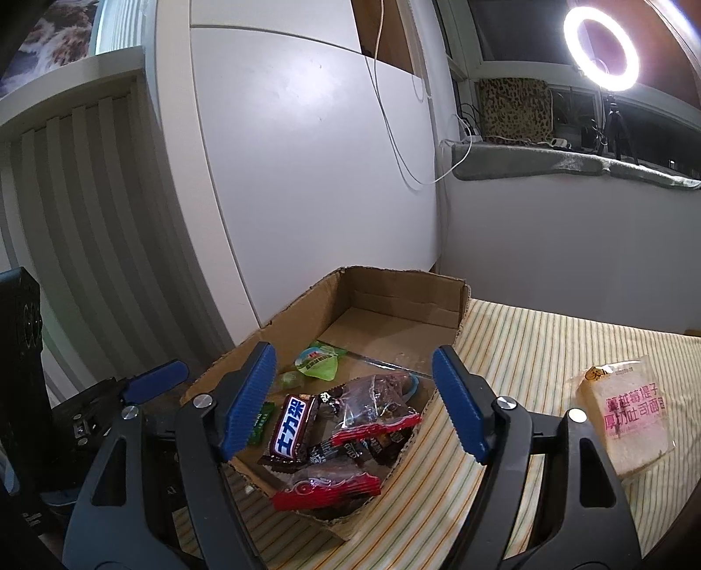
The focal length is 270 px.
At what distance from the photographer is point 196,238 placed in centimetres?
20.4

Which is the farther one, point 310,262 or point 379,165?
point 379,165

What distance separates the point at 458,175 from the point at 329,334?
56.4 cm

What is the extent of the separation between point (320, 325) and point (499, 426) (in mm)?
269

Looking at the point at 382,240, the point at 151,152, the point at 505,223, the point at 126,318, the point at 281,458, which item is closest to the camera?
the point at 281,458

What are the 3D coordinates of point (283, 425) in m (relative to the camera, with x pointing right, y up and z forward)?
(-0.053, -0.115, 0.182)

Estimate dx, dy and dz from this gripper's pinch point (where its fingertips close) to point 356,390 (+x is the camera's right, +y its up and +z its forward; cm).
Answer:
(0.3, -4.4, 5.2)

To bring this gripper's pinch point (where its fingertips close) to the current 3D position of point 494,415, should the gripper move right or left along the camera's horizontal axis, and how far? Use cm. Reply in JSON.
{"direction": "right", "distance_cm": 4.3}

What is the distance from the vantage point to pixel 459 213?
695 millimetres

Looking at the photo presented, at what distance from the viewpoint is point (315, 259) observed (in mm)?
348

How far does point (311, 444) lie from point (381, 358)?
119 mm

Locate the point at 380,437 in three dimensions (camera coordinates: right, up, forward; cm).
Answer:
(2.1, -11.7, 17.2)

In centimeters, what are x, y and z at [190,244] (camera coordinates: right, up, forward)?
(-13.7, 2.8, 20.0)

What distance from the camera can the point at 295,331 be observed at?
0.288 metres

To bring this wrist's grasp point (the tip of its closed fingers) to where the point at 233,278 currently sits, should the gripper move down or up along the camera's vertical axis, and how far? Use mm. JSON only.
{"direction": "up", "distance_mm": 35}

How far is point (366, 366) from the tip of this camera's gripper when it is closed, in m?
0.145

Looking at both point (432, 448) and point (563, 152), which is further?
point (563, 152)

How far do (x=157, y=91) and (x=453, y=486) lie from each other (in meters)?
0.379

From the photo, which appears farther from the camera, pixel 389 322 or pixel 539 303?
pixel 539 303

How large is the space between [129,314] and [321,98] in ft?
1.240

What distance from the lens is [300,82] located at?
266 millimetres

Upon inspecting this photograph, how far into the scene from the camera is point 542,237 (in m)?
0.577

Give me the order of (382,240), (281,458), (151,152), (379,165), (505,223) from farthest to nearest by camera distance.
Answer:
(505,223) > (382,240) > (379,165) > (151,152) > (281,458)

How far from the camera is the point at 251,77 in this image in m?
0.211

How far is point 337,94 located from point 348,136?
0.221 feet

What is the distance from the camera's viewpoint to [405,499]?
0.139 metres

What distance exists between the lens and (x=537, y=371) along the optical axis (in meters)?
0.209
